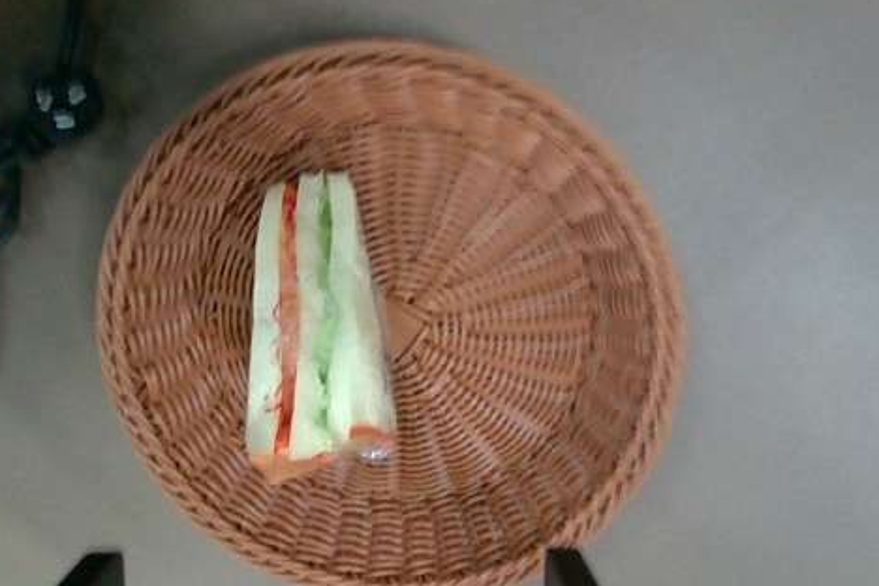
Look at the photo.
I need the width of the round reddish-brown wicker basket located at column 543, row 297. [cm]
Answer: 29.0 cm
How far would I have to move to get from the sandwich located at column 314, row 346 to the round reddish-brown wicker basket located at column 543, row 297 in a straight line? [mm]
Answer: 132 mm
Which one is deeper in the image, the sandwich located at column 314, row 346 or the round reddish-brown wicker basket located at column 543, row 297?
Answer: the round reddish-brown wicker basket
